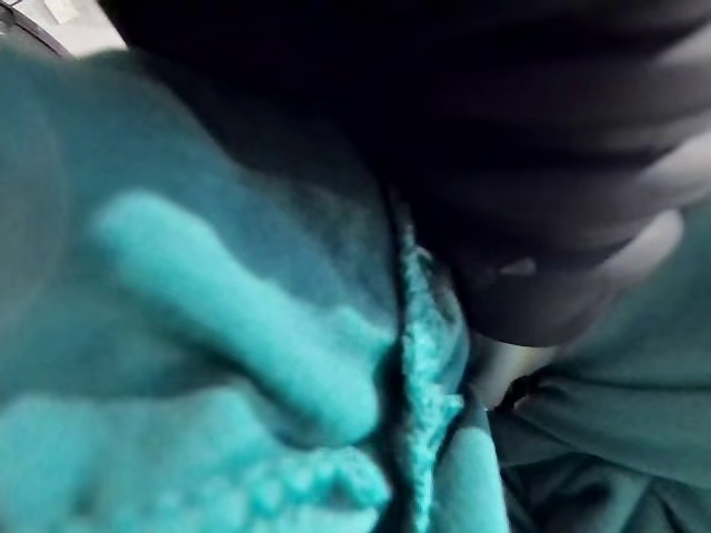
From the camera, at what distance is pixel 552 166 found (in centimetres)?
5.9

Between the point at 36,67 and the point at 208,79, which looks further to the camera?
the point at 208,79

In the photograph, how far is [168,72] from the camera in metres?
0.061

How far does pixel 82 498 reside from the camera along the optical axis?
0.040 m

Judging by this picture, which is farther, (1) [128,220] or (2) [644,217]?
(2) [644,217]

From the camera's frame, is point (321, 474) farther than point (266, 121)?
No

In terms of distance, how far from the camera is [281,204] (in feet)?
0.222

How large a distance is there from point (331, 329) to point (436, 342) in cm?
2.2

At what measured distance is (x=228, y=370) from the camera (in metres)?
0.059

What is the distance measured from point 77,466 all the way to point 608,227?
0.324 feet

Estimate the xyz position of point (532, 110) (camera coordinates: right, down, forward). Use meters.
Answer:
(0.031, -0.031, 0.062)

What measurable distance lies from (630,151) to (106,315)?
0.094m

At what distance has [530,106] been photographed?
2.47 inches

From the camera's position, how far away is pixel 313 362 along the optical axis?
5.6 centimetres

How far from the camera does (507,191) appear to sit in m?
0.067

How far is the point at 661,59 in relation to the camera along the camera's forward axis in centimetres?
5.0

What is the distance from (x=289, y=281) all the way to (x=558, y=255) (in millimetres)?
64

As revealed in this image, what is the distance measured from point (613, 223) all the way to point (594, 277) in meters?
0.022

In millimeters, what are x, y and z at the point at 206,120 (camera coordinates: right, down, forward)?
(-32, -31, 68)

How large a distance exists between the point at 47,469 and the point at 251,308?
30mm

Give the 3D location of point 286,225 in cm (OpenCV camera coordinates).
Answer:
(-1.5, -1.0, 6.6)
